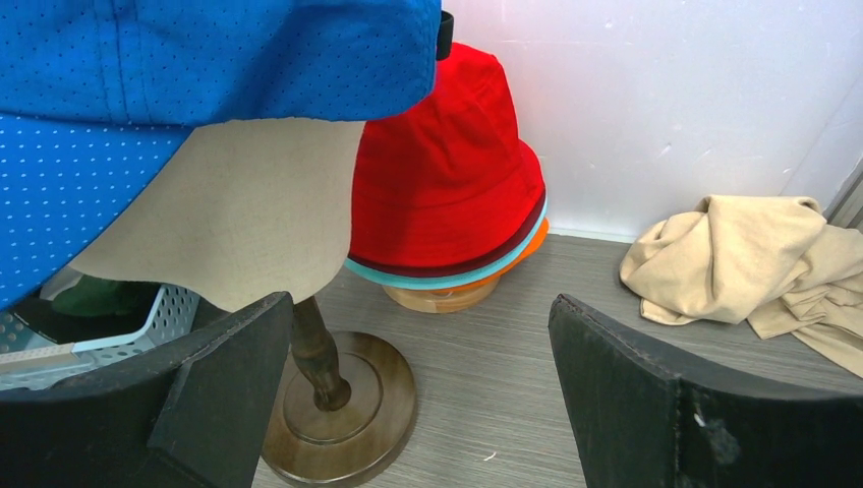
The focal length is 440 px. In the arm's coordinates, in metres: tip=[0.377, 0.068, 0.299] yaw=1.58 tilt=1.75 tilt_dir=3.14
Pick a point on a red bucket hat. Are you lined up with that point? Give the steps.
Red bucket hat: pixel (443, 173)
Where the gripper would land if lowered straight down: below the picture
Offset right in the picture: about 0.014 m
Offset up in the picture: about 0.215 m
Picture right, in the arm's axes = (cos(yaw), sin(yaw)) = (cos(1.58), sin(1.58)) = (-0.009, 1.000)
Picture up, in the arm's axes = (-sin(yaw), cos(yaw)) = (-1.000, -0.009)
Move = offset right * picture right + offset up * picture up = 0.014 * (-0.009, 1.000) + 0.215 * (-1.000, -0.009) = (-0.215, 0.012) m
Target = tip + move = (0.377, 0.068) + (-0.215, 0.012) = (0.162, 0.080) m
Length of the move = sqrt((-0.215)^2 + 0.012^2) = 0.215 m
Lined up (within 0.02 m)? 0.215 >= 0.02, so no
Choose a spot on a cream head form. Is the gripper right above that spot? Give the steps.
Cream head form: pixel (234, 214)
Where the gripper would land if lowered straight down: below the picture
Offset right in the picture: about -0.080 m
Offset up in the picture: about 0.056 m
Picture right, in the arm's axes = (cos(yaw), sin(yaw)) = (cos(1.58), sin(1.58)) = (-0.009, 1.000)
Picture up, in the arm's axes = (-sin(yaw), cos(yaw)) = (-1.000, -0.009)
Move = offset right * picture right + offset up * picture up = -0.080 * (-0.009, 1.000) + 0.056 * (-1.000, -0.009) = (-0.055, -0.081) m
Target = tip + move = (0.377, 0.068) + (-0.055, -0.081) = (0.322, -0.013) m
Length of the move = sqrt((-0.055)^2 + (-0.081)^2) = 0.098 m
Lined up (within 0.02 m)? 0.098 >= 0.02, so no
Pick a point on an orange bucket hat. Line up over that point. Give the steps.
Orange bucket hat: pixel (524, 249)
Where the gripper would land if lowered straight down: below the picture
Offset right in the picture: about 0.094 m
Offset up in the picture: about 0.244 m
Picture right, in the arm's axes = (cos(yaw), sin(yaw)) = (cos(1.58), sin(1.58)) = (-0.009, 1.000)
Picture up, in the arm's axes = (-sin(yaw), cos(yaw)) = (-1.000, -0.009)
Move = offset right * picture right + offset up * picture up = 0.094 * (-0.009, 1.000) + 0.244 * (-1.000, -0.009) = (-0.245, 0.092) m
Target = tip + move = (0.377, 0.068) + (-0.245, 0.092) = (0.132, 0.160) m
Length of the move = sqrt((-0.245)^2 + 0.092^2) = 0.262 m
Lined up already (within 0.02 m)? 0.262 >= 0.02, so no
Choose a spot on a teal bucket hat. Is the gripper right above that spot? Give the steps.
Teal bucket hat: pixel (438, 280)
Where the gripper would land if lowered straight down: below the picture
Offset right in the picture: about 0.005 m
Offset up in the picture: about 0.192 m
Picture right, in the arm's axes = (cos(yaw), sin(yaw)) = (cos(1.58), sin(1.58)) = (-0.009, 1.000)
Picture up, in the arm's axes = (-sin(yaw), cos(yaw)) = (-1.000, -0.009)
Move = offset right * picture right + offset up * picture up = 0.005 * (-0.009, 1.000) + 0.192 * (-1.000, -0.009) = (-0.192, 0.003) m
Target = tip + move = (0.377, 0.068) + (-0.192, 0.003) = (0.185, 0.071) m
Length of the move = sqrt((-0.192)^2 + 0.003^2) = 0.192 m
Lined up (within 0.02 m)? 0.192 >= 0.02, so no
